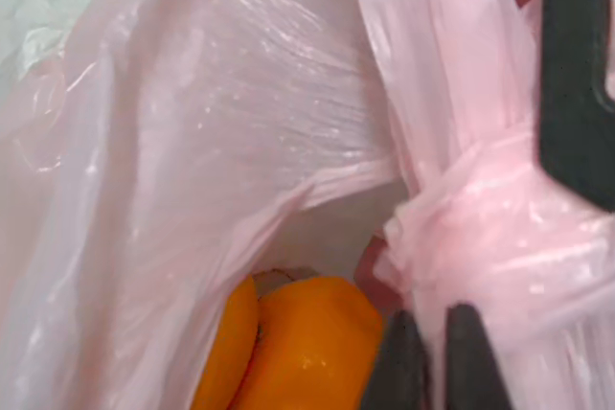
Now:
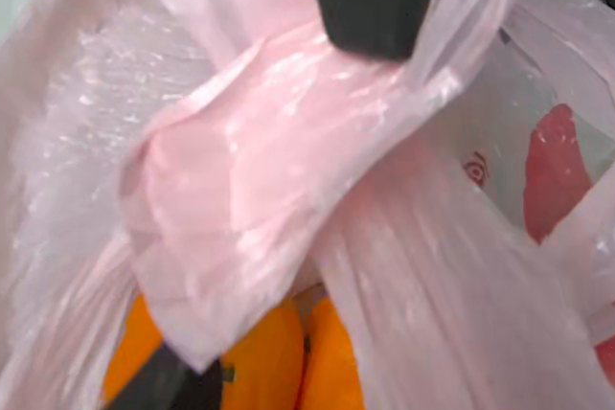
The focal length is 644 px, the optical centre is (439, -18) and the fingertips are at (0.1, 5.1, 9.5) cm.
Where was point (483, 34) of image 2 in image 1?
out of view
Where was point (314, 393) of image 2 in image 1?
[260, 391]
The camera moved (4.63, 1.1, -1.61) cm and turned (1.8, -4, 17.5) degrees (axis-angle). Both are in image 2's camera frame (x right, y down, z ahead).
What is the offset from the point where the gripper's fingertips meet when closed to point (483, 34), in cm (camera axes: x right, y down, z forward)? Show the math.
In image 1: out of view, so can't triangulate
Depth ≈ 9.4 cm
Right of the camera = (x - centre x) * depth / focal length = (483 - 439) * 9.4 / 644 = 0.6 cm
Down from the camera = (y - centre y) * depth / focal length = (34 - (-18)) * 9.4 / 644 = 0.8 cm
From the fingertips = (right, down, depth) - fingertips = (0.6, 0.8, 9.4) - (0.1, 5.1, 9.5) = (0.5, -4.3, -0.1) cm
Is that point where the fingertips would close? no
